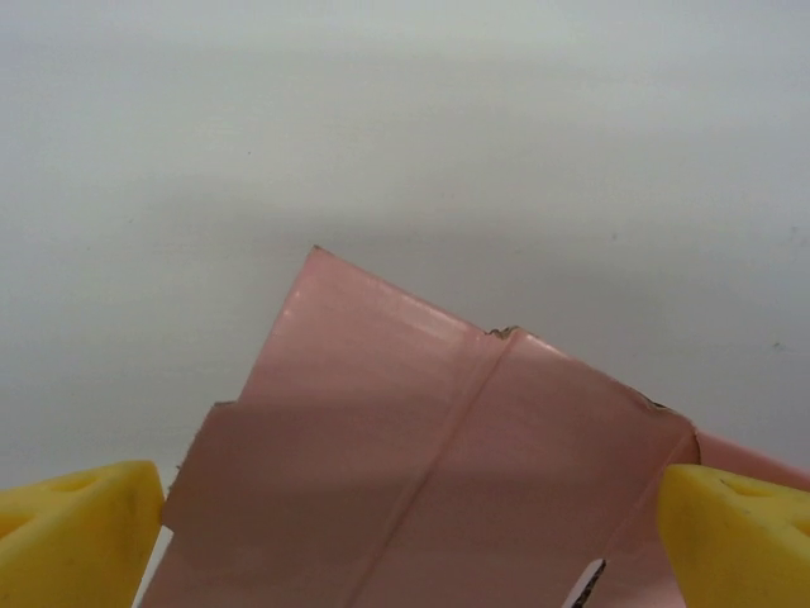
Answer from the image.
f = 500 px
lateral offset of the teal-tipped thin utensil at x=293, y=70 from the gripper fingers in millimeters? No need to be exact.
I can't see the teal-tipped thin utensil here.
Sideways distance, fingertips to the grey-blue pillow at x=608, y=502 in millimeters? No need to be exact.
There isn't a grey-blue pillow in this view.
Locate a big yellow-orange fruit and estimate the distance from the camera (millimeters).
I can't tell, because I don't see any big yellow-orange fruit.
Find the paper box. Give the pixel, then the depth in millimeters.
x=429, y=470, 97 mm
